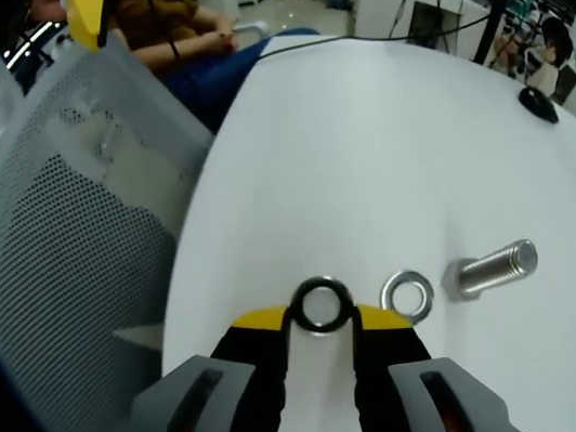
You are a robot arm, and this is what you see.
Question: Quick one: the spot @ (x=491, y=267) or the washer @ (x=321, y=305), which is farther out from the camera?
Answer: the washer

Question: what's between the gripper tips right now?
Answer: A dark-rimmed ring is between the yellow tips.

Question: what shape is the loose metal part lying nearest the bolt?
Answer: a flat ring

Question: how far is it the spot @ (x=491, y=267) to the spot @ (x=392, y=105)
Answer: 179 mm

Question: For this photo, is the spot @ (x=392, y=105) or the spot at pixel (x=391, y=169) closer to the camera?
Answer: the spot at pixel (x=391, y=169)

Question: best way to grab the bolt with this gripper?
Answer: close the jaws across its shank

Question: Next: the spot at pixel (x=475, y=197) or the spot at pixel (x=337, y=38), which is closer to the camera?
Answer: the spot at pixel (x=475, y=197)

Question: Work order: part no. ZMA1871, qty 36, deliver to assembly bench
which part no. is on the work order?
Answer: ZMA1871

